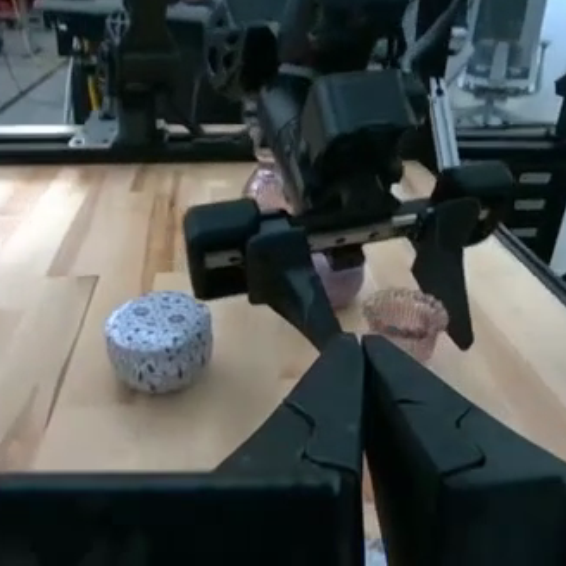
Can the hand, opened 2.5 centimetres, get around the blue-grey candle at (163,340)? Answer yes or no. no
